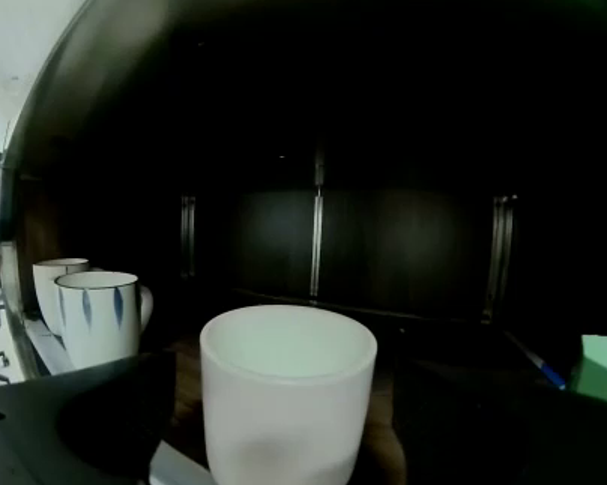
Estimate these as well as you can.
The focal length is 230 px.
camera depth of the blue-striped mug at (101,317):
5.1 in.
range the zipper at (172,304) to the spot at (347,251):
No zipper visible.
